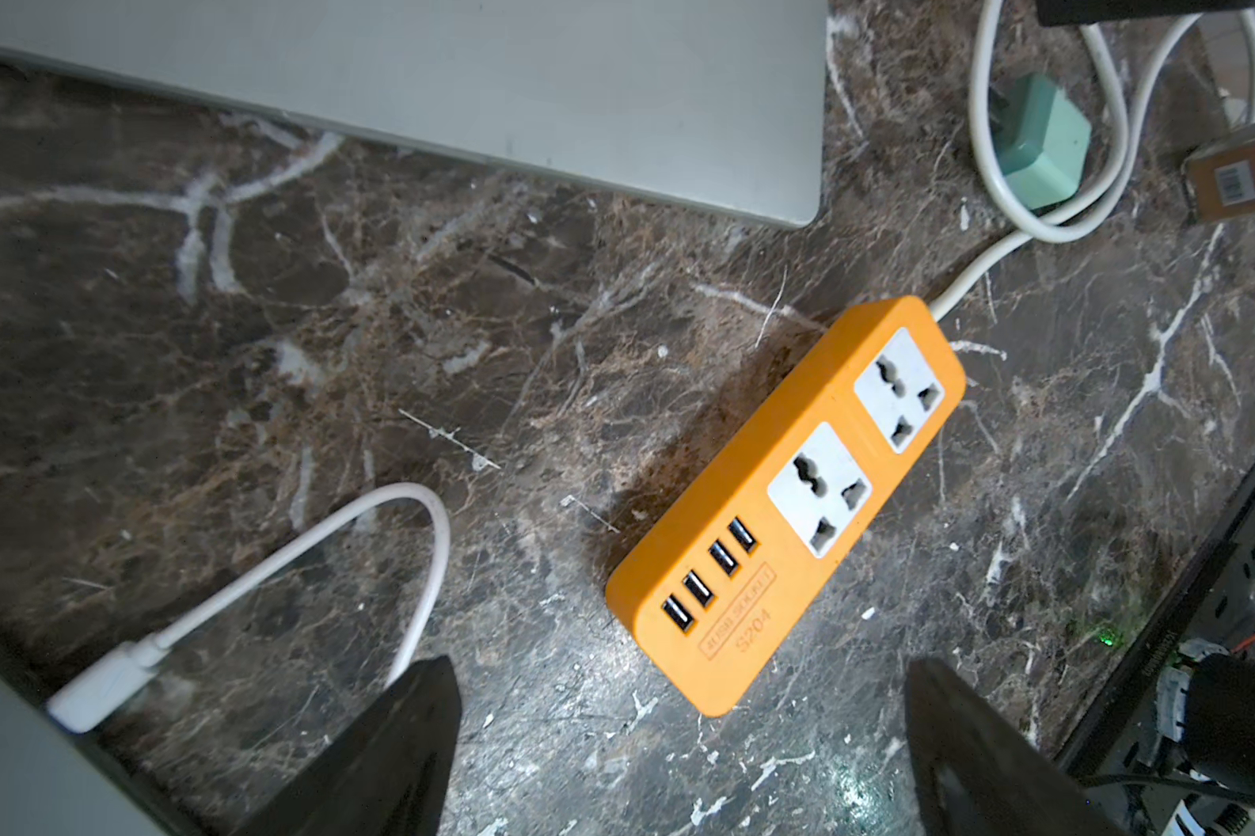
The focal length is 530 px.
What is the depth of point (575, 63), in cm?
17.5
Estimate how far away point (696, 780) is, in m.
0.202
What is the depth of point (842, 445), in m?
0.192
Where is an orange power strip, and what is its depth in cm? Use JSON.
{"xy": [732, 563], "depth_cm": 17.5}
